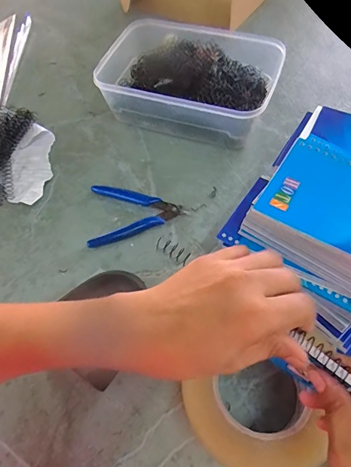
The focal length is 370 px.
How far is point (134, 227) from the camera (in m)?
0.451
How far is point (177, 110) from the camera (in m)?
0.483
